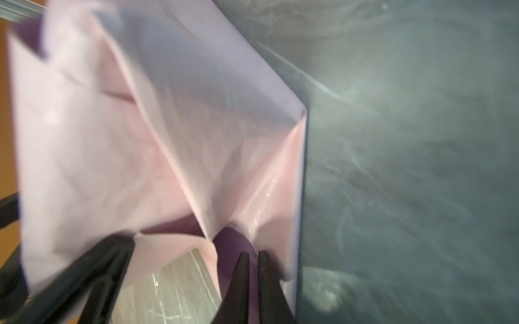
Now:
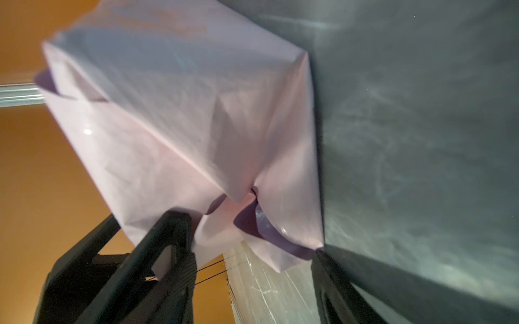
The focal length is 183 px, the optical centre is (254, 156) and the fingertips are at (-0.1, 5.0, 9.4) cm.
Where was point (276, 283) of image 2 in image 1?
[191, 308]
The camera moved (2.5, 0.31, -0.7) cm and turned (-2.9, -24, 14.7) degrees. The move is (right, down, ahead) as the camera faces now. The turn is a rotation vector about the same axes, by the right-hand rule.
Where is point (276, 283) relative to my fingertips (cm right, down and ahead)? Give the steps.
Same point in image 1: (191, 308)
Lens distortion: small
Without the rotation = (191, 308) rotated by (2.9, 24, -14.7) degrees = (307, 292)
Disparity in x = 307 - 276 = 31 px
Pixels from centre = 307 - 254 = 53 px
Depth = (focal length · move right - pixels from centre · move ahead) / disparity = (183 · 2.5 - 53 · (-0.7)) / 31 = (457.5 - (-37.1)) / 31 = 494.6 / 31 = 16.0 cm
Right of the camera ≈ 1.9 cm
Down from the camera ≈ 10.5 cm
From the fingertips = (right, down, depth) - fingertips = (1.9, 10.5, 16.0) - (-0.1, 5.0, 9.4) = (2.0, 5.5, 6.6) cm
Between the fingers? no
